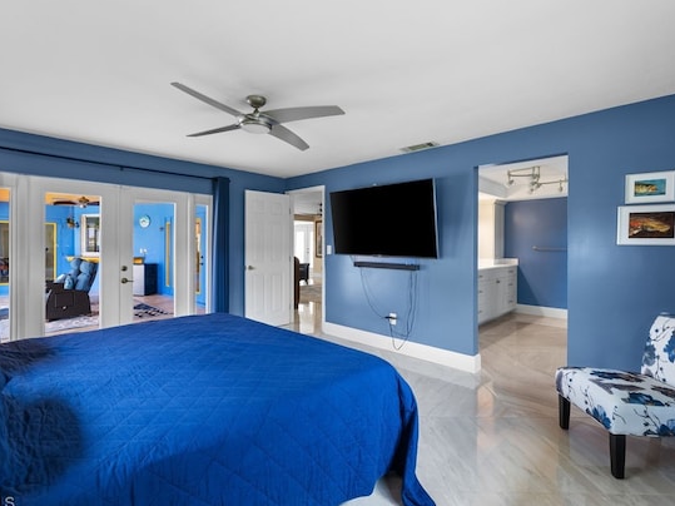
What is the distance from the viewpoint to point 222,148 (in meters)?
3.90

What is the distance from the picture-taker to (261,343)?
84.6 inches

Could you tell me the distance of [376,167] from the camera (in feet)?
14.8

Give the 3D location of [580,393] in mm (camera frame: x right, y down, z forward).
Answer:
(1537, 893, 2265)

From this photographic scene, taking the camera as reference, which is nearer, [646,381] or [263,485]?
[263,485]

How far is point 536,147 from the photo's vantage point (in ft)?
10.6

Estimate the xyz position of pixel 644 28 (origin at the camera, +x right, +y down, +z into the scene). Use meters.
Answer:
(1.53, -1.12, 1.79)

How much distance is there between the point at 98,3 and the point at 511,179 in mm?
5836

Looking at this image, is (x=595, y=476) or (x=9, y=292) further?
(x=9, y=292)

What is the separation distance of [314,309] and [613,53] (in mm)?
5765

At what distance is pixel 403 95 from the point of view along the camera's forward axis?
8.38 ft

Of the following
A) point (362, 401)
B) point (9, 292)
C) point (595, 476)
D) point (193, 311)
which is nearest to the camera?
point (362, 401)

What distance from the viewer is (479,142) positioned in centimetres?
361

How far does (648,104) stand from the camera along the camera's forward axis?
266cm

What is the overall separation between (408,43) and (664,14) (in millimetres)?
1173

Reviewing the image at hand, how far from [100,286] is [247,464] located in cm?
353

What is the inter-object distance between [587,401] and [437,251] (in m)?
1.93

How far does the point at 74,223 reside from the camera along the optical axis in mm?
3924

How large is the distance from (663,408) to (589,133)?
209 centimetres

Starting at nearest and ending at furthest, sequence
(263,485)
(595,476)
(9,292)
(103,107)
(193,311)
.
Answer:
(263,485) → (595,476) → (103,107) → (9,292) → (193,311)

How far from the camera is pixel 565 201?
239 inches

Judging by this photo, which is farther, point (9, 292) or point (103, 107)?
point (9, 292)

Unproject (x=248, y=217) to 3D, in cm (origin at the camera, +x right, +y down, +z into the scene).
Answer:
(-130, -52, 505)
